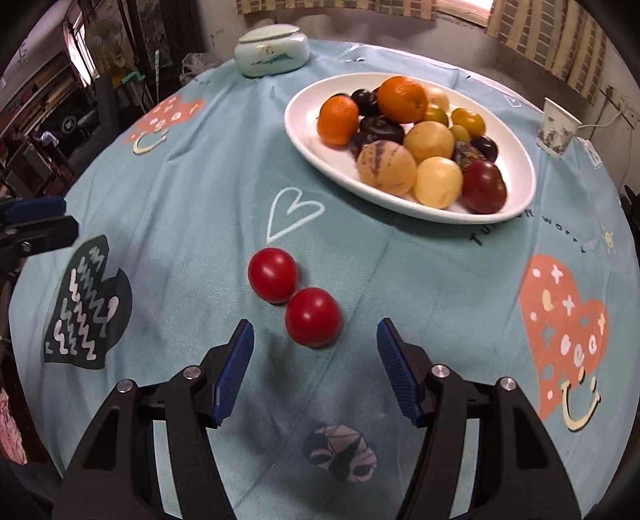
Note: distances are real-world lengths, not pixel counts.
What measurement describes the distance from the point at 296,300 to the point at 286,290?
1.1 centimetres

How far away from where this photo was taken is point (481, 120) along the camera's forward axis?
0.607ft

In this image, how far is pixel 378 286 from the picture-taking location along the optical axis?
0.148m

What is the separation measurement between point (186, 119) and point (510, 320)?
424 mm

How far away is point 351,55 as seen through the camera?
35.6 cm

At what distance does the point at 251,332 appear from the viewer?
11.4 cm

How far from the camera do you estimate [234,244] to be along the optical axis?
0.170 m

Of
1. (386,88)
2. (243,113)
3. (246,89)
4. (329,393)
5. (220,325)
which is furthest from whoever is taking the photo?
(246,89)

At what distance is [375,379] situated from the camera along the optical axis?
125mm

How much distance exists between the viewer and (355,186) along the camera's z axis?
146 mm

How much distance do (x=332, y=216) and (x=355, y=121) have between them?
0.088m

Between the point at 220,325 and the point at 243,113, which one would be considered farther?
the point at 243,113

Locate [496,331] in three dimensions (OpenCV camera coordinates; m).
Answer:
(0.120, 0.047, 0.128)

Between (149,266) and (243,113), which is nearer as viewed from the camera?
(149,266)

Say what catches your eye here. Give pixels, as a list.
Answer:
- plate [304, 132]

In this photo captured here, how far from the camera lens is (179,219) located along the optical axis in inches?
7.28

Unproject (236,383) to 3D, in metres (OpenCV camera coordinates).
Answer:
(-0.033, 0.050, 0.088)

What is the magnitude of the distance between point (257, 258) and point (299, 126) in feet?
0.446
